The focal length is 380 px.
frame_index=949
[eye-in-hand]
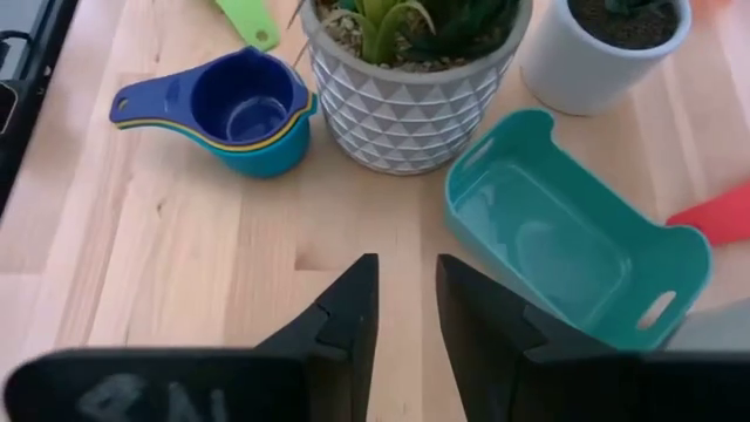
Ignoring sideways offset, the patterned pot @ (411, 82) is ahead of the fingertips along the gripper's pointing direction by 4.1 inches.
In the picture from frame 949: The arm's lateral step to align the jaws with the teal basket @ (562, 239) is 5.2 inches to the right.
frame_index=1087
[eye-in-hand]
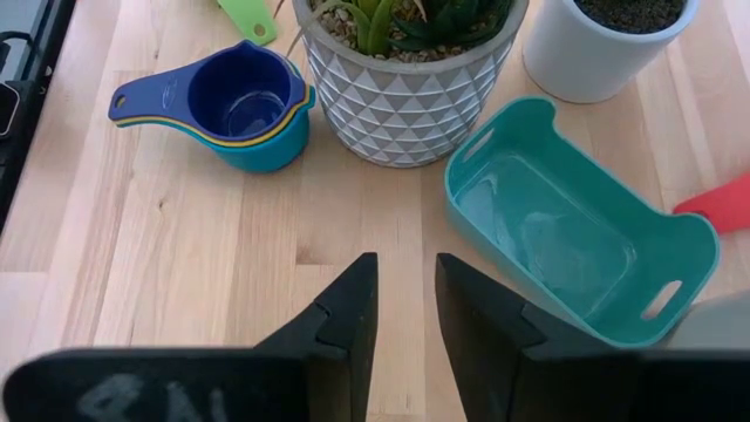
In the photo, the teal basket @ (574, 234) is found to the right of the gripper.
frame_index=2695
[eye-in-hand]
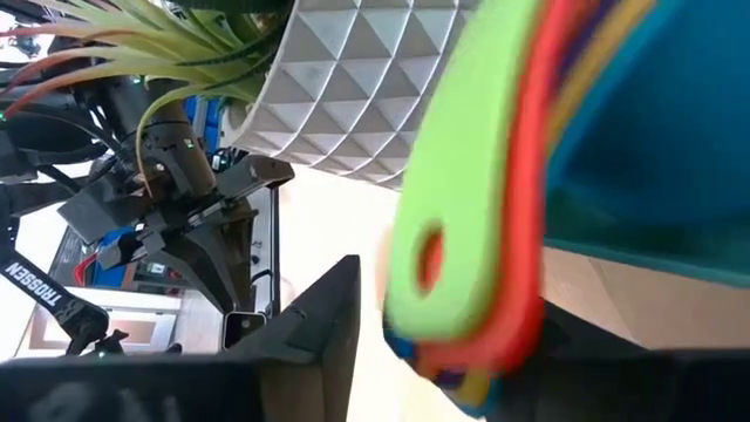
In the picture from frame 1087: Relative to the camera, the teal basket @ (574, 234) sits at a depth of 11.1 inches.
